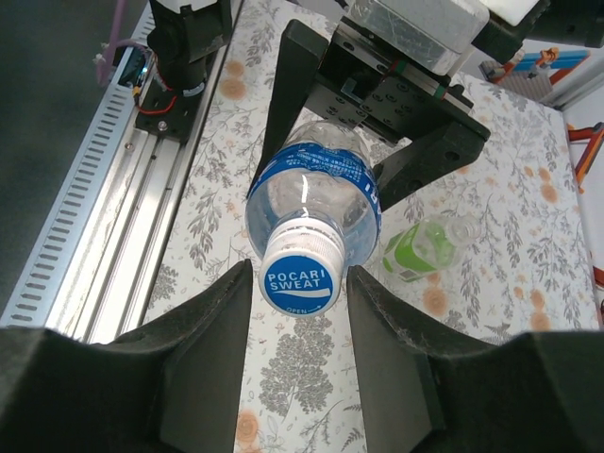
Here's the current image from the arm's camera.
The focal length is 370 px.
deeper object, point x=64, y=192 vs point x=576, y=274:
point x=576, y=274
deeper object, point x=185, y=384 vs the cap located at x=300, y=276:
cap located at x=300, y=276
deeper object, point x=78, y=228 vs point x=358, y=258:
point x=78, y=228
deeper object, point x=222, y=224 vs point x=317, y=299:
point x=222, y=224
